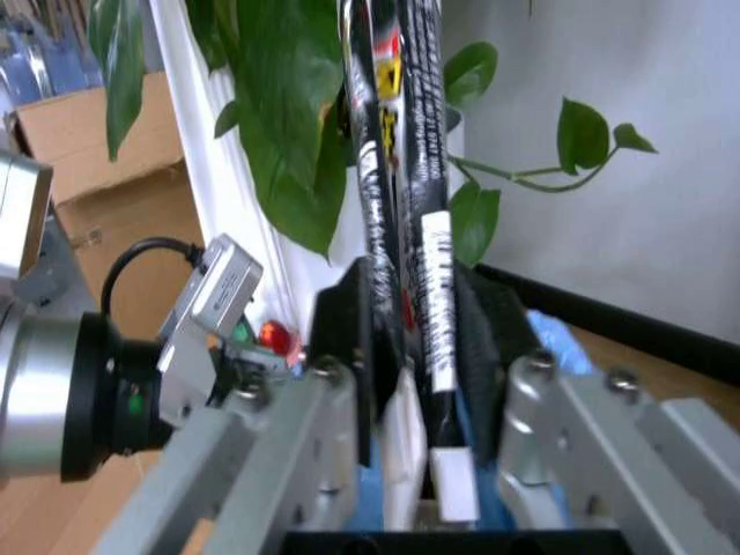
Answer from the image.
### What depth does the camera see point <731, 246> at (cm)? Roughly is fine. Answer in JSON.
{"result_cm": 63}

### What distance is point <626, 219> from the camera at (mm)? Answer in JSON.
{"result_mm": 743}

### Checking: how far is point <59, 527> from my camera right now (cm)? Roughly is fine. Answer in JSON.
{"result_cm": 73}

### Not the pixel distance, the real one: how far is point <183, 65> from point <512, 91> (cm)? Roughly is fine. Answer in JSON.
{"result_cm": 73}

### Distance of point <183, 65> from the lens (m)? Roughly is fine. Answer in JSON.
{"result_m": 0.80}

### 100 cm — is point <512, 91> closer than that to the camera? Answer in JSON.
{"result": true}

